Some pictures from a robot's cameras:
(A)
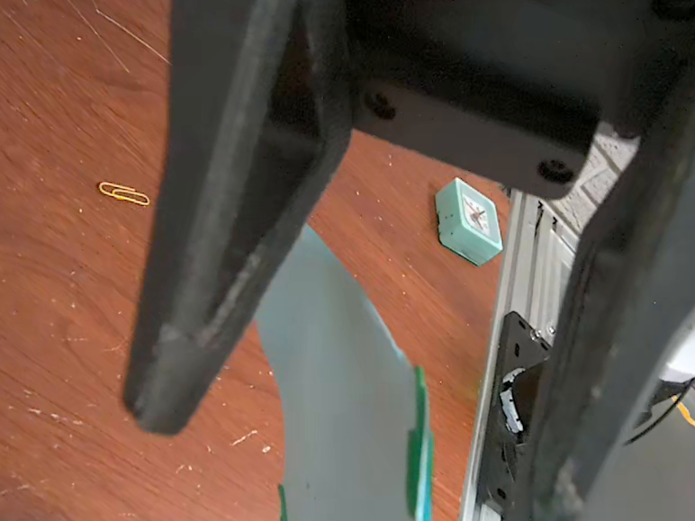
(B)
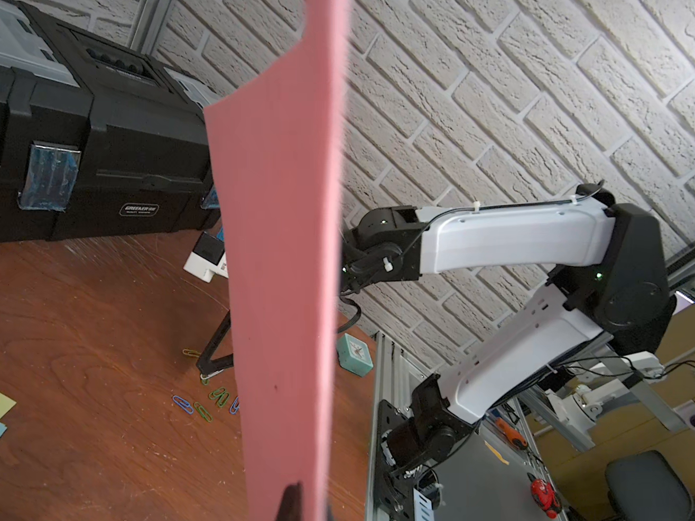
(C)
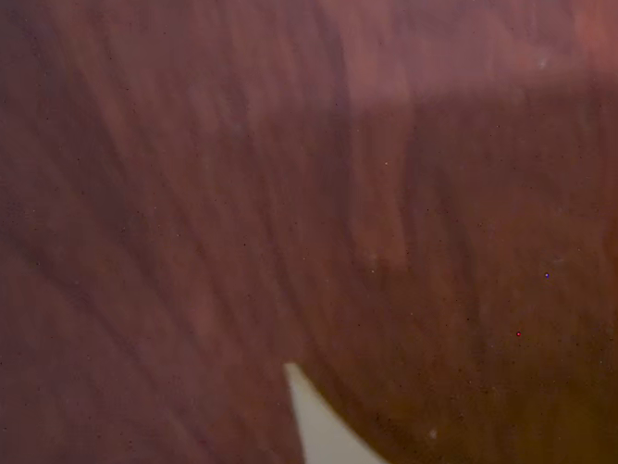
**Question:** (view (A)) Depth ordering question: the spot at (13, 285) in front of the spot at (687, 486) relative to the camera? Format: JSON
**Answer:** {"value": true}

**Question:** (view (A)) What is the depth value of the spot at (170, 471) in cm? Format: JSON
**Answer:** {"value_cm": 31.5}

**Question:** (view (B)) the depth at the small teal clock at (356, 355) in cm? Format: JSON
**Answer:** {"value_cm": 64.3}

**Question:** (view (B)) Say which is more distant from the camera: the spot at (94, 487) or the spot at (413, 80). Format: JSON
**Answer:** {"value": "spot at (413, 80)"}

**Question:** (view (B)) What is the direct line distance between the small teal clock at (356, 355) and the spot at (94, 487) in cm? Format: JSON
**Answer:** {"value_cm": 43.9}

